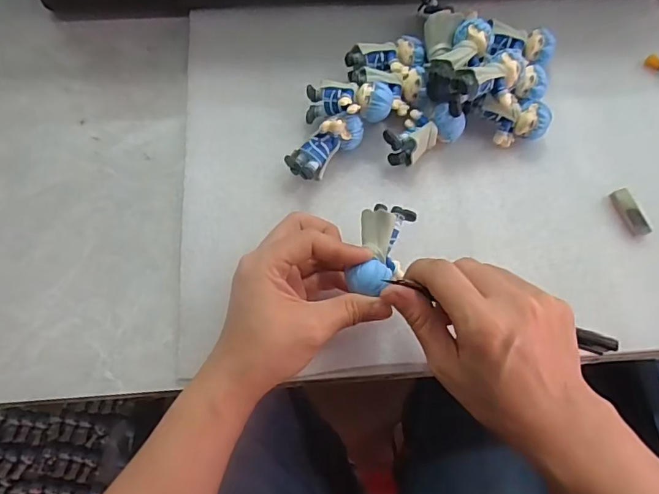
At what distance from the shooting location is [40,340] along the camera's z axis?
1.030 ft

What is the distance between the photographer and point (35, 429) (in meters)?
0.920

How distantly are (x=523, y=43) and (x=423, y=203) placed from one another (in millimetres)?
156

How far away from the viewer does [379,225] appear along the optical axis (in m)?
0.304

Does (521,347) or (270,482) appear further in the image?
(270,482)

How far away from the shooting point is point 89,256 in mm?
337

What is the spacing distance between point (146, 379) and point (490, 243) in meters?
0.257

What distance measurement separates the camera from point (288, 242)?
276 mm

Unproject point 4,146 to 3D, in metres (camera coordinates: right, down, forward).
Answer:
(-0.256, -0.079, 0.369)

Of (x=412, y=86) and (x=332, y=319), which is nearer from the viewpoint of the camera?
(x=332, y=319)

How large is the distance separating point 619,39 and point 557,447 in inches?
13.94

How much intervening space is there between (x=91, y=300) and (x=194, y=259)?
0.253 feet

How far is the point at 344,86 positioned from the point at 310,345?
0.199m

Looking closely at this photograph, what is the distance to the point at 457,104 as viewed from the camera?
1.166 feet

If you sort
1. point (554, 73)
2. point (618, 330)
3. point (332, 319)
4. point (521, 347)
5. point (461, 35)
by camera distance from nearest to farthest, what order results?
point (521, 347), point (332, 319), point (618, 330), point (461, 35), point (554, 73)

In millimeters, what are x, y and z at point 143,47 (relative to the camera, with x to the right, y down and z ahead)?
(-158, -169, 409)

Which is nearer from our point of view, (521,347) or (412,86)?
(521,347)

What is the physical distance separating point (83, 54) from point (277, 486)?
1.405 feet

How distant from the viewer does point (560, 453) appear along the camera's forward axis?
0.796 ft

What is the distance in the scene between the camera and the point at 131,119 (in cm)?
38.6

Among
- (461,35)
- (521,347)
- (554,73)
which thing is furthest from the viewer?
(554,73)

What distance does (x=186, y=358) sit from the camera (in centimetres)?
31.2

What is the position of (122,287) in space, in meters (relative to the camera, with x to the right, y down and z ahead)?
(-0.145, 0.029, 0.330)
